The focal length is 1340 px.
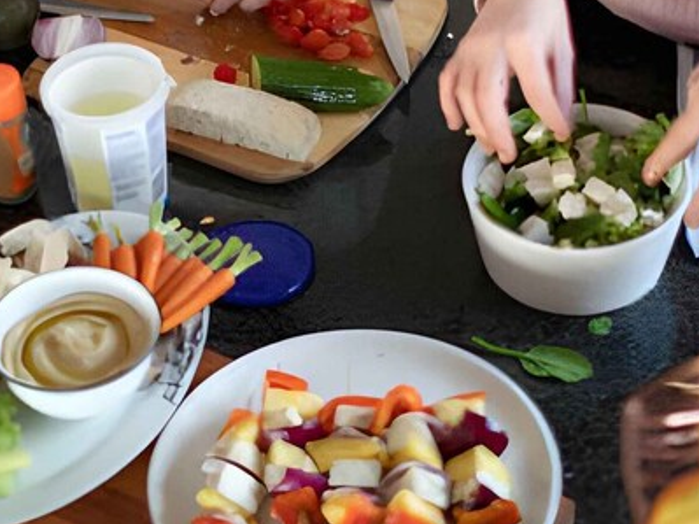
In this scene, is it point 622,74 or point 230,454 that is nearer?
point 230,454

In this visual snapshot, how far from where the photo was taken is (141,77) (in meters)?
1.25

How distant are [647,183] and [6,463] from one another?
1.88ft

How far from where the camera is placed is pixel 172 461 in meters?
1.05

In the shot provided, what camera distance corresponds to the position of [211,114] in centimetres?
133

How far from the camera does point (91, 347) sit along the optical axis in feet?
3.49

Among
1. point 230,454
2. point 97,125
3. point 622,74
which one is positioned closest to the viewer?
point 230,454

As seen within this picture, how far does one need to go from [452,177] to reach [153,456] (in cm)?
46

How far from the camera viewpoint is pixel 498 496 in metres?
0.99

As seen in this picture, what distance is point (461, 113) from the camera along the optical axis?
3.96 feet

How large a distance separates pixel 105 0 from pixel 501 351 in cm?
68

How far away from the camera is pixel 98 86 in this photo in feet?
4.11

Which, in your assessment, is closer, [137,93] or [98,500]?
[98,500]

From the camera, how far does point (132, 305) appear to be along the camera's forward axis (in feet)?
3.59

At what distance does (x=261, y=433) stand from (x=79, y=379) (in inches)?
5.9

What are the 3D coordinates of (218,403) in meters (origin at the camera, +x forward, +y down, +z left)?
(1.10, 0.12, 0.11)

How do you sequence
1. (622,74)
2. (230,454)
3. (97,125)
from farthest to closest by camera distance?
(622,74) → (97,125) → (230,454)

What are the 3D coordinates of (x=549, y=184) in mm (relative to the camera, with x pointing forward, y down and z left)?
(1174, -68, -174)

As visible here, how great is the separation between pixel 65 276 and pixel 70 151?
0.19 metres

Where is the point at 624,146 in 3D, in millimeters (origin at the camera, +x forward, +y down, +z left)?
(1217, -105, -249)

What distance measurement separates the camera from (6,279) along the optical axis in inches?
43.9

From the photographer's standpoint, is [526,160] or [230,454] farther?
[526,160]

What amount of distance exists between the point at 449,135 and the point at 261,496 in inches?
20.6
